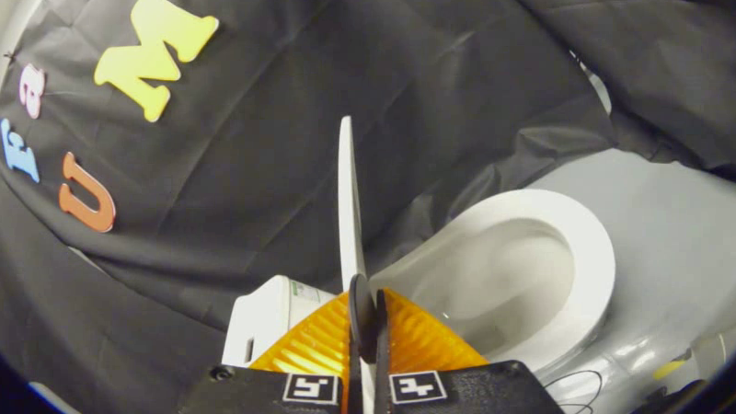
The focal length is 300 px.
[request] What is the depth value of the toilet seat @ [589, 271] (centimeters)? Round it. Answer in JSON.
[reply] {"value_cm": 29}
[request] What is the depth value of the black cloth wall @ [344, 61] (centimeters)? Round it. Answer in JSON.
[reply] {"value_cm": 78}
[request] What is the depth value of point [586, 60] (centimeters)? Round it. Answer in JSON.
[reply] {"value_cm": 57}
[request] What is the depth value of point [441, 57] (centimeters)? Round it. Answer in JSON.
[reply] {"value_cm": 83}
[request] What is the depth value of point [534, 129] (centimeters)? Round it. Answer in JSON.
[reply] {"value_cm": 95}
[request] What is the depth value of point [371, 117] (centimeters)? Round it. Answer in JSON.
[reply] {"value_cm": 93}
